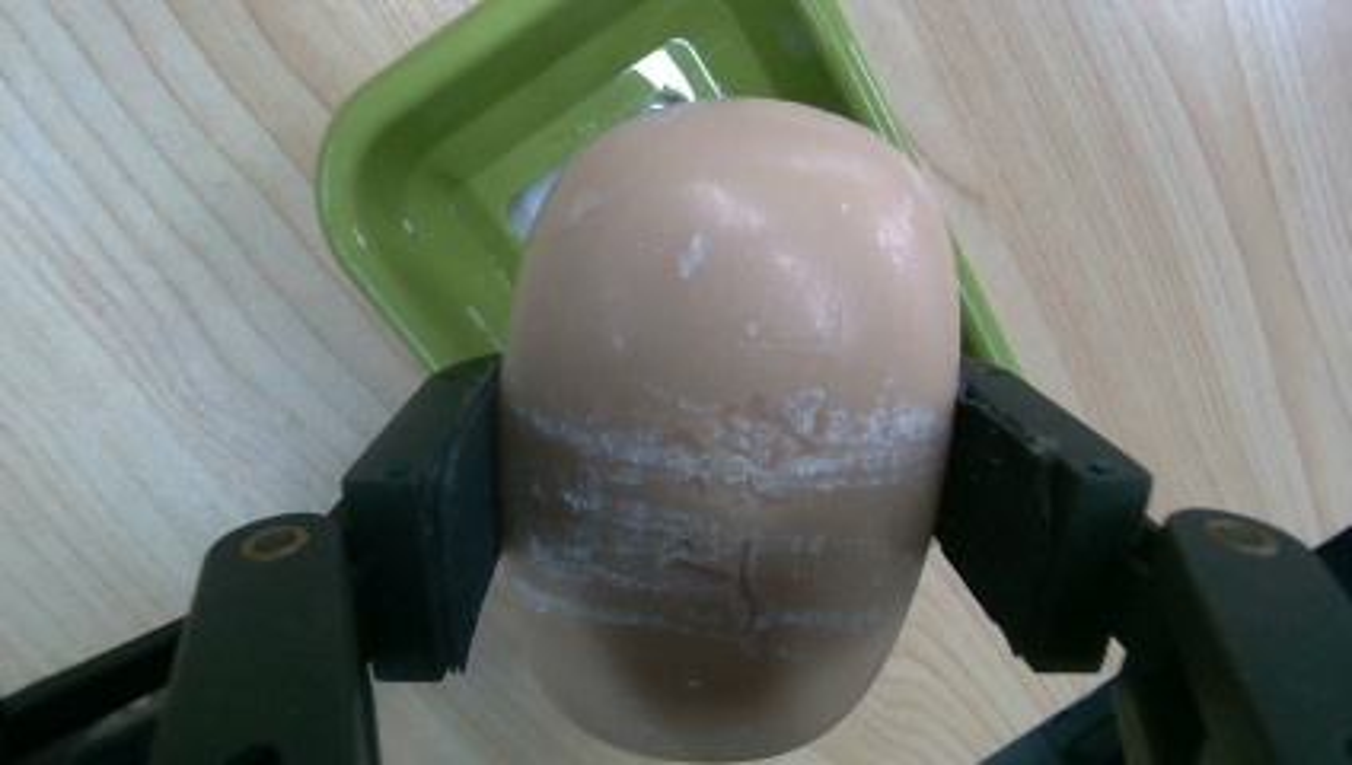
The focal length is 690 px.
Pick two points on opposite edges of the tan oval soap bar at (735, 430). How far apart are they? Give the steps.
Real size: about 5.0 cm
Edges: (502, 405), (946, 454)
Size in the image = sqrt((946 - 502)^2 + (454 - 405)^2) = 447 px
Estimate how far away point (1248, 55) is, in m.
0.157
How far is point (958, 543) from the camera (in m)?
0.086
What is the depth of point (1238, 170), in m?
0.163
